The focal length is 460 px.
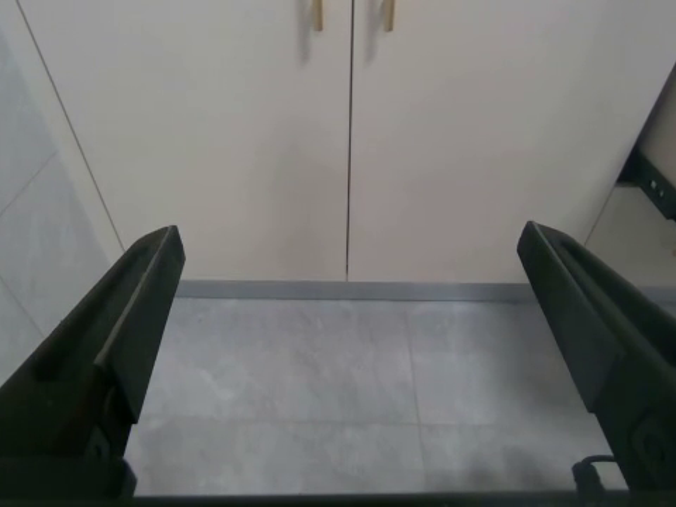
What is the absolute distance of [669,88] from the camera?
62.4 centimetres

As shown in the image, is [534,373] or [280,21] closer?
[280,21]

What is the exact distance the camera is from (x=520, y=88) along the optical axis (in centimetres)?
61.3

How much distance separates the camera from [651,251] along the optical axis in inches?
32.38

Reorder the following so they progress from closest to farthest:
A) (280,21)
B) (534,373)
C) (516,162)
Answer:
(280,21) → (516,162) → (534,373)

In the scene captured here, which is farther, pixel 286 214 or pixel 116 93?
pixel 286 214

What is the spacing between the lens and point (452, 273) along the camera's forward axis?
0.879 meters

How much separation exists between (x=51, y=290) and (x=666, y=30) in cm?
89.7

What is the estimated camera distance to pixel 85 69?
1.962ft

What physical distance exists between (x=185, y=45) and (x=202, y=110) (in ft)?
0.294

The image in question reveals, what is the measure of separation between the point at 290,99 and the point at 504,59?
27.9 cm

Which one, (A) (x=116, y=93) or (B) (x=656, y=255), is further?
(B) (x=656, y=255)

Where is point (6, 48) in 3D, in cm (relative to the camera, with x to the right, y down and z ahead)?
(-42.5, -26.3, 56.9)

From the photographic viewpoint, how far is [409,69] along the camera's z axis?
597 mm

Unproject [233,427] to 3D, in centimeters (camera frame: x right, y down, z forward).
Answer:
(-19.0, 31.4, 81.5)

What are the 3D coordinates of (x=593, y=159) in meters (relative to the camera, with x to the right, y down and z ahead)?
(0.376, -0.138, 0.690)

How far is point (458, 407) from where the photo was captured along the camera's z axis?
83.7 cm

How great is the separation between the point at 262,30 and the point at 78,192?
1.390ft

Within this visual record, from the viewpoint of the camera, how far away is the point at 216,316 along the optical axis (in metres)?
1.003

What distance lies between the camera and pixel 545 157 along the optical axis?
27.12 inches

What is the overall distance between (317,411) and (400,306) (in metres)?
0.305

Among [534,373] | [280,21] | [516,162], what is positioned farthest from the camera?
[534,373]

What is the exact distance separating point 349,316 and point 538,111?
0.549 metres
